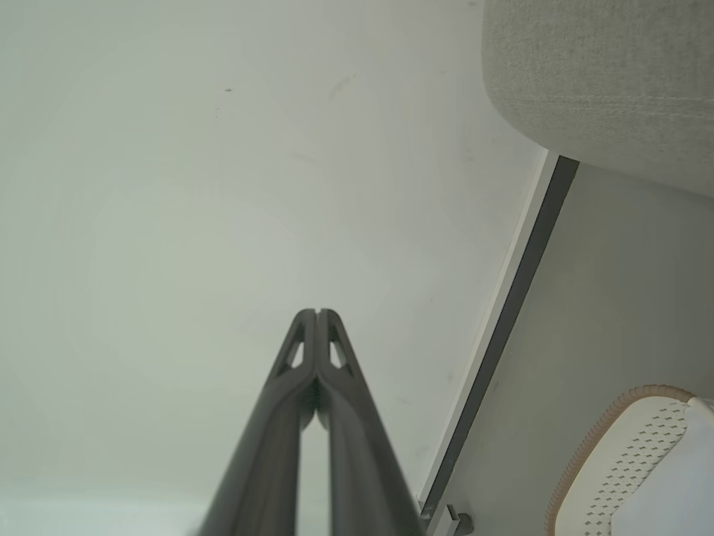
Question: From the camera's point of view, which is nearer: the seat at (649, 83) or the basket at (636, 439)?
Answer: the seat

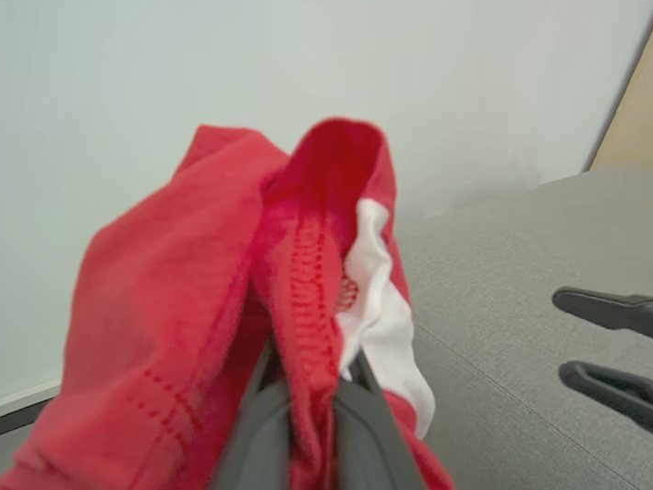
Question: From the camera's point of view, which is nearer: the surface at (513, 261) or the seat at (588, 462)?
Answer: the seat at (588, 462)

